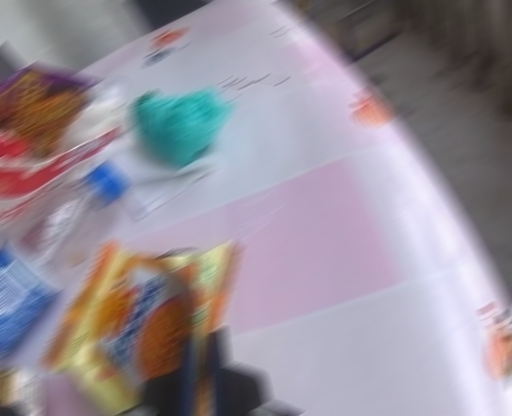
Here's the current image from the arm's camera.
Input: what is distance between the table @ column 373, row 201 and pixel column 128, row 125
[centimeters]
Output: 27.4 cm
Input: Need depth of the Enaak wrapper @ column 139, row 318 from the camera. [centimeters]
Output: 13.9 cm
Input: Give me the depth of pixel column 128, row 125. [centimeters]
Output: 36.7 cm
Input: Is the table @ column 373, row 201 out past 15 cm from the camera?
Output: yes
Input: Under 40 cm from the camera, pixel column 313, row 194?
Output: yes
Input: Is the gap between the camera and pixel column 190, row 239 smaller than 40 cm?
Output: yes
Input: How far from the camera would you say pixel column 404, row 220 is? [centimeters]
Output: 19.1 cm
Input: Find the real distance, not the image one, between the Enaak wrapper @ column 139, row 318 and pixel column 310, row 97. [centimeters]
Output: 22.3 cm
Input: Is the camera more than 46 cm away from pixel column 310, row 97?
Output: no
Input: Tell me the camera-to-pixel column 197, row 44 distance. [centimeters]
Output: 46.5 cm
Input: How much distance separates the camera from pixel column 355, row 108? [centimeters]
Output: 26.6 cm
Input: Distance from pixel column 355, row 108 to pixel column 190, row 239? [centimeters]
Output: 15.9 cm
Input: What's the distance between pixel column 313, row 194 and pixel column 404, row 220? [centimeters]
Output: 6.0 cm
